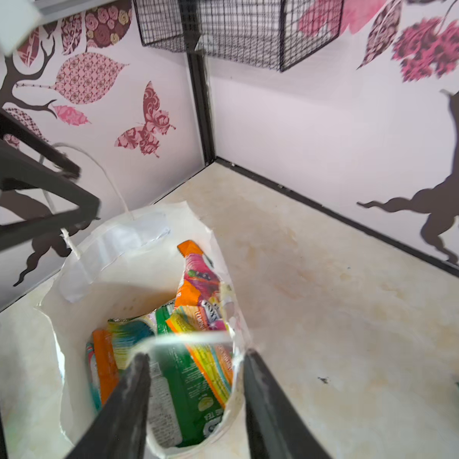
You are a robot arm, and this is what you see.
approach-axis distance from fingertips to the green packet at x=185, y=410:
0.09 metres.
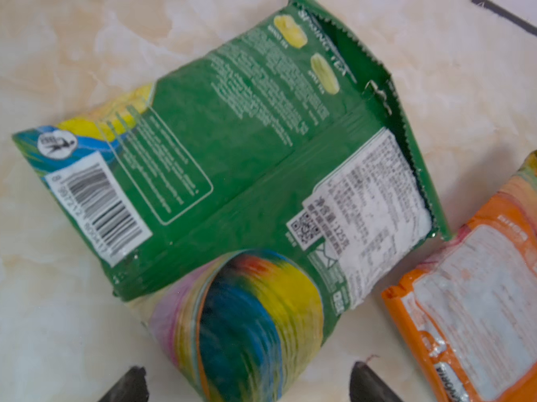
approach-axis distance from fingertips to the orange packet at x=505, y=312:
0.04 metres.
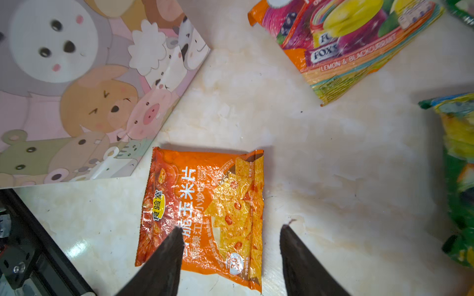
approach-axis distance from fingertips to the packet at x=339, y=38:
0.14 metres.
